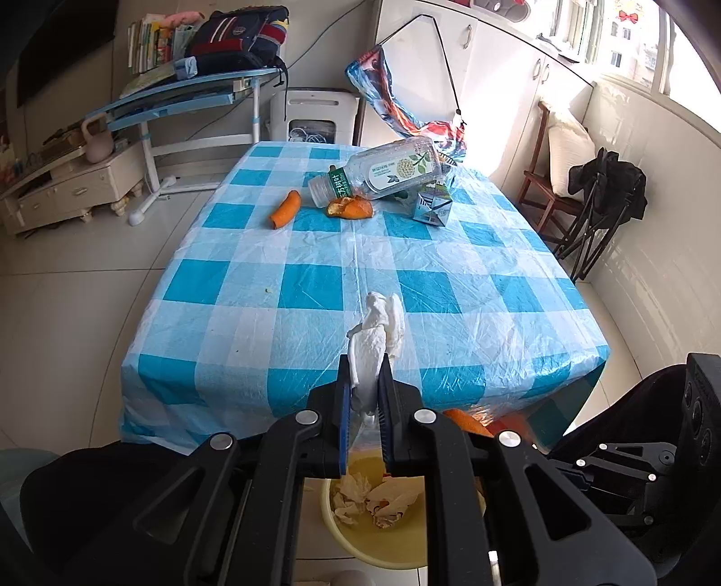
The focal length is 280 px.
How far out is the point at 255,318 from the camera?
0.209 metres

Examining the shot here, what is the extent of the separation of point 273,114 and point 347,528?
129.2 cm

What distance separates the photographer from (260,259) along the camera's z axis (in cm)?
25.6

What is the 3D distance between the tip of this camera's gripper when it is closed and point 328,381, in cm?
5.9

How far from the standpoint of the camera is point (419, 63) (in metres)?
0.800

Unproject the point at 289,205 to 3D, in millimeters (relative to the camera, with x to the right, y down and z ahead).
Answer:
(-80, -100, 303)

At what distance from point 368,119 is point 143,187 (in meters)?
1.213

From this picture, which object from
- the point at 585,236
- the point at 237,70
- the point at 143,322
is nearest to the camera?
the point at 143,322

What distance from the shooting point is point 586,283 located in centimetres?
105.6

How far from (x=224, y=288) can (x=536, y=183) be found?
1.401m

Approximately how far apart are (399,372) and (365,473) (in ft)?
1.245

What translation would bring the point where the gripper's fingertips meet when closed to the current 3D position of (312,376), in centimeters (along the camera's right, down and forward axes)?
(-3.1, 2.2, 5.1)

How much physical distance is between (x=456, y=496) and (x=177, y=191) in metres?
1.538

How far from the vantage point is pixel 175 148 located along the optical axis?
0.946 m

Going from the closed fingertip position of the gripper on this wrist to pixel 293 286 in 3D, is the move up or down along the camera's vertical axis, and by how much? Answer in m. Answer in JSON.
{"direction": "up", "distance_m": 0.040}

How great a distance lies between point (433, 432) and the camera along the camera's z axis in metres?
0.067

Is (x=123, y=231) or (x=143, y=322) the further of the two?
(x=123, y=231)

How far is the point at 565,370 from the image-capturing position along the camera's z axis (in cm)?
20.5

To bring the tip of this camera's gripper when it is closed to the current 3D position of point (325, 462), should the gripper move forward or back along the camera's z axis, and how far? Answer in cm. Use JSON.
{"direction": "back", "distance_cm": 6.9}

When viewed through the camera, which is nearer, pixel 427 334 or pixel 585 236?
pixel 427 334

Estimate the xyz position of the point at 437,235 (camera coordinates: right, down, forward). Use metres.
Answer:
(0.096, -0.070, 0.327)

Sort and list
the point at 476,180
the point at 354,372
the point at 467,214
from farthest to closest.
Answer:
the point at 476,180
the point at 467,214
the point at 354,372

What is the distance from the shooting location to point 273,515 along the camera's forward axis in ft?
0.133

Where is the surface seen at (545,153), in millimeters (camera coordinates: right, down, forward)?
(958, -714, 1058)

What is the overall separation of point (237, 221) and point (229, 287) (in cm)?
10.8

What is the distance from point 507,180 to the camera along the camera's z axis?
1.233 m

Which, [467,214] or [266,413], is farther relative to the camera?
[467,214]
